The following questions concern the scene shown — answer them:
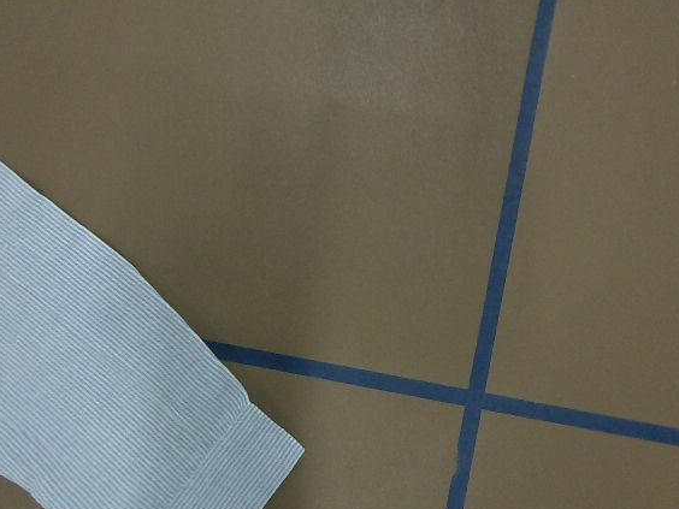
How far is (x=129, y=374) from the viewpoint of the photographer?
1.063 ft

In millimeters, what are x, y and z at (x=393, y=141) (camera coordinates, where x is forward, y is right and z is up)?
(332, 32, 67)

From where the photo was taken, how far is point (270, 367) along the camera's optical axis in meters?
0.326

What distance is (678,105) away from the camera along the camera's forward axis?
13.17 inches

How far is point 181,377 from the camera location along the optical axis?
12.67 inches

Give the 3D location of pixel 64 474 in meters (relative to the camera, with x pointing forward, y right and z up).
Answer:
(0.319, -0.161, -0.129)

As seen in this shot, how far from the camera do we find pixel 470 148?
1.090 feet

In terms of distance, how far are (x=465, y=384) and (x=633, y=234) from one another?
0.435 feet

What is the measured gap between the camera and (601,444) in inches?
12.80

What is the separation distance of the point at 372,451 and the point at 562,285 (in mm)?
148

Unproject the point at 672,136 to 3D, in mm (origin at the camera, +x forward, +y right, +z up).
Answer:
(334, 196, 70)

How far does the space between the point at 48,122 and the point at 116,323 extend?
12.8cm

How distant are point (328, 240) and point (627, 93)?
0.197m

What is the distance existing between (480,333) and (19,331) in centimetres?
27.3

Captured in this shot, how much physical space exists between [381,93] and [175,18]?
13.2cm

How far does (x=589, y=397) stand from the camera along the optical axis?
32.6 cm

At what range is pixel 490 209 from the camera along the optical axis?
331 mm

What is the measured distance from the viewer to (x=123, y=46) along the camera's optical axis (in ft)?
1.094
